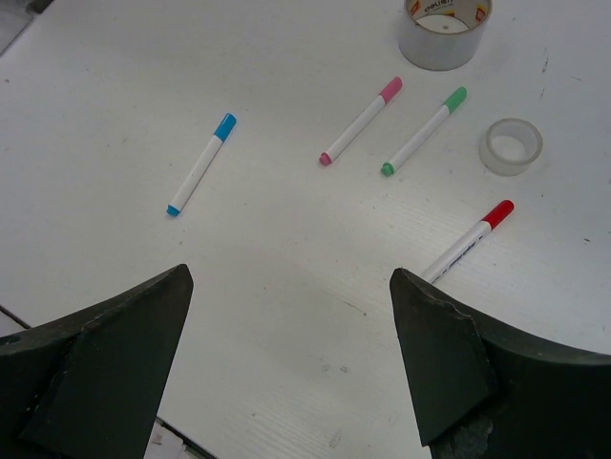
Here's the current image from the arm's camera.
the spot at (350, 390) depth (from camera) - 11.7 inches
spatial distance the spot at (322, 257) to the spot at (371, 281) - 1.9 inches
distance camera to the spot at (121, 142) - 16.1 inches
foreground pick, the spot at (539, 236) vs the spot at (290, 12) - the spot at (539, 236)
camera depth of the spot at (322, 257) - 13.3 inches
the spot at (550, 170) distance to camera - 13.5 inches
